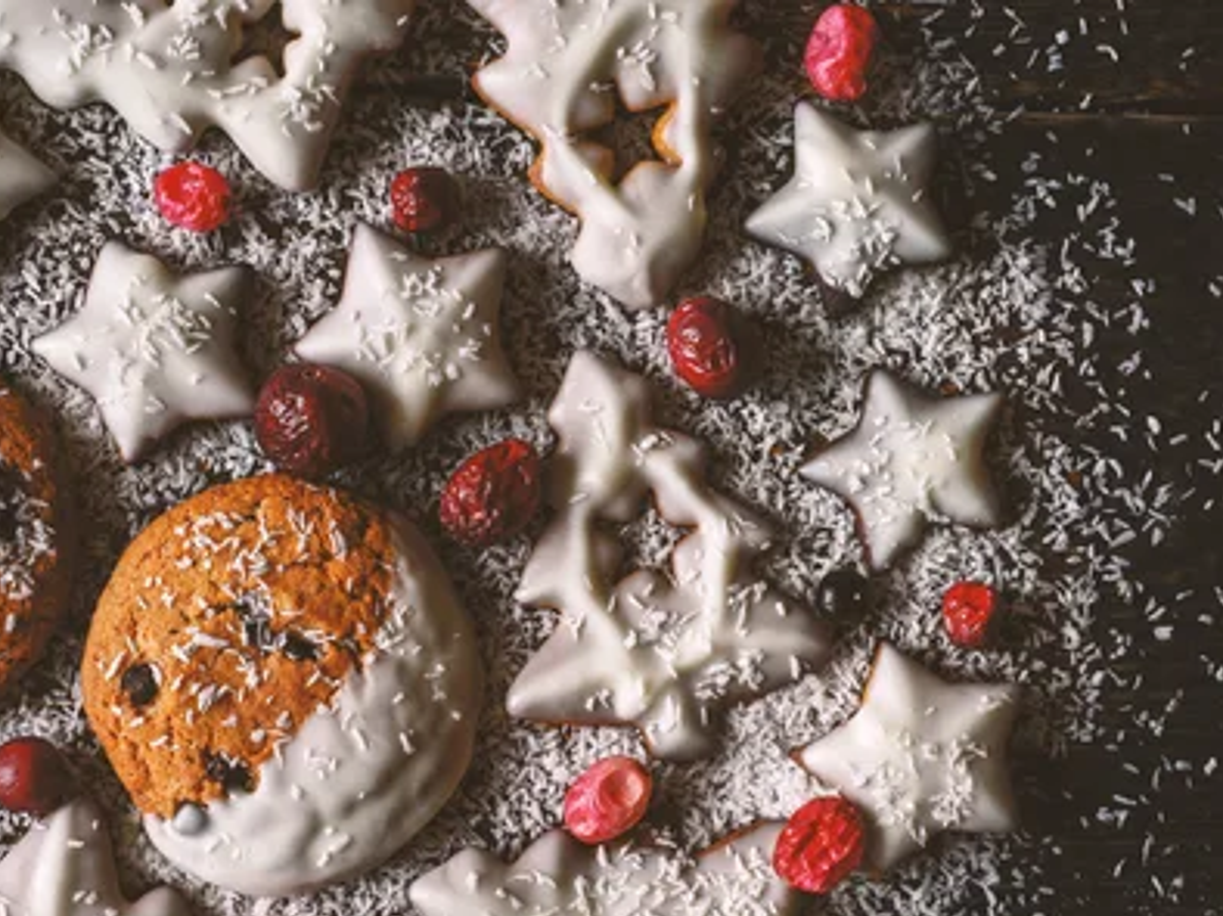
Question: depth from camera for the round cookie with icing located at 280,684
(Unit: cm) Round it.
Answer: Estimated at 31 cm.

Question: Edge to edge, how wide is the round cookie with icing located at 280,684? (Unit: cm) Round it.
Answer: Best guess: 6 cm.

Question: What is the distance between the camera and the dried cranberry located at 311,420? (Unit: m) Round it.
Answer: 0.32 m or so.

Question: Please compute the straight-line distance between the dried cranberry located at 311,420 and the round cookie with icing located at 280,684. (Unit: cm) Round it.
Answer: Roughly 4 cm in a straight line.

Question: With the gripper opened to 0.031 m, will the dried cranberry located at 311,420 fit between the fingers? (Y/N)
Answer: Y

